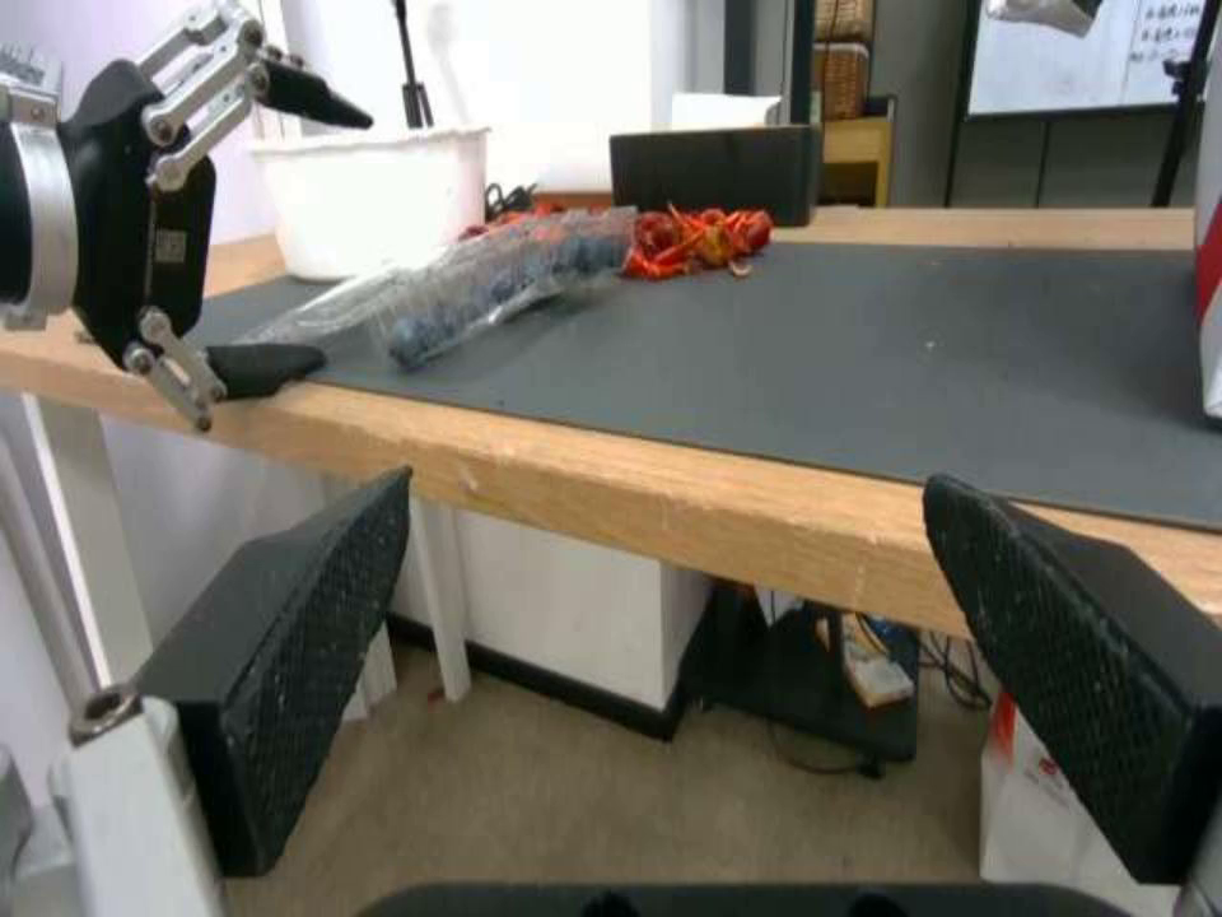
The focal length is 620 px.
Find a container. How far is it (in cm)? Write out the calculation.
Location: (363, 201)
Edge pixels: (275, 210), (482, 198)
Size in pixels = √((482 − 275)² + (210 − 198)²) = 207 px
True size ≈ 18.0 cm
Distance from the camera = focal length × true size / size in pixels = 620 × 18.0 / 207 = 53.9 cm
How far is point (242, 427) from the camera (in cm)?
33.0
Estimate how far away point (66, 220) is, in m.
0.254
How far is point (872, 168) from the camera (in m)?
2.256
